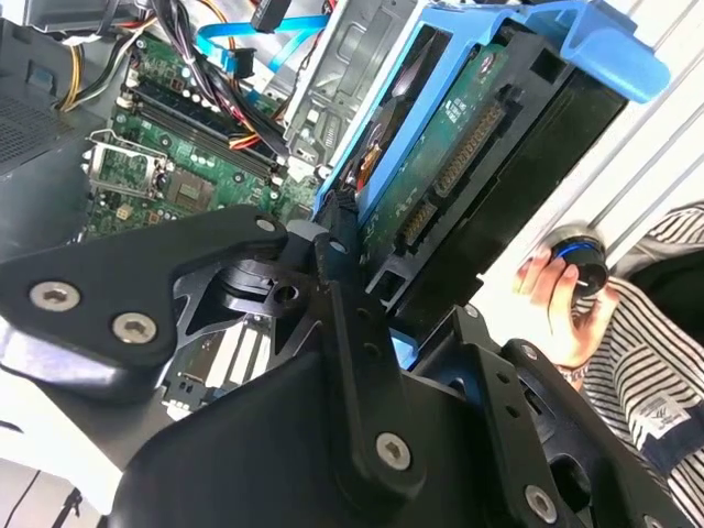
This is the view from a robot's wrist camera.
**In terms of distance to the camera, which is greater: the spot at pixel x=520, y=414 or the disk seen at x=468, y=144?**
The disk seen at x=468, y=144

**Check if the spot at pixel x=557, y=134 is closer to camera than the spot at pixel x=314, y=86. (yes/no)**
Yes

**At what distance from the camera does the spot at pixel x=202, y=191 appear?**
About 0.442 metres

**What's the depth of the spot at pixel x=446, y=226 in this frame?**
About 0.116 metres

